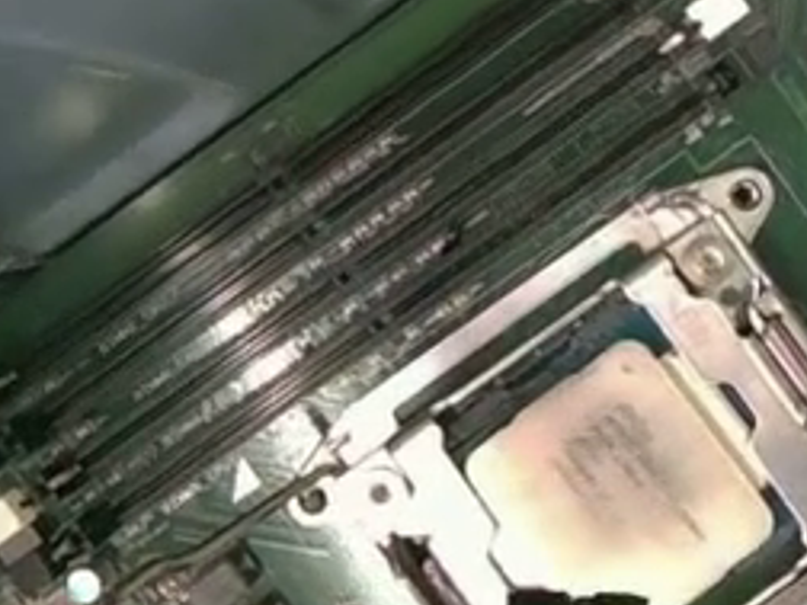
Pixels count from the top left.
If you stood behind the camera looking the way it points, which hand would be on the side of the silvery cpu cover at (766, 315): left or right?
Right

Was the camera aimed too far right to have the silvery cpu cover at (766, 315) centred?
No

